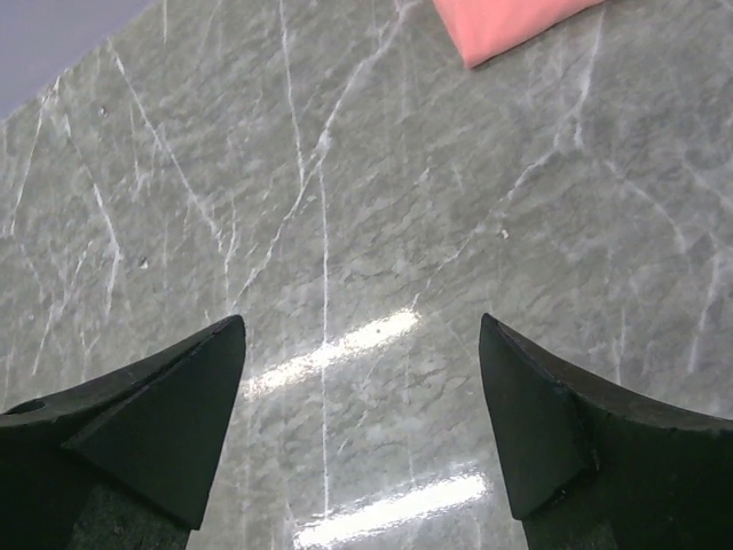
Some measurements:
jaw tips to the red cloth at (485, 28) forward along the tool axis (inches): 11.6
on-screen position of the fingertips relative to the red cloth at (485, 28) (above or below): below
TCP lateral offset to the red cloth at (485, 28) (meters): 0.089 right
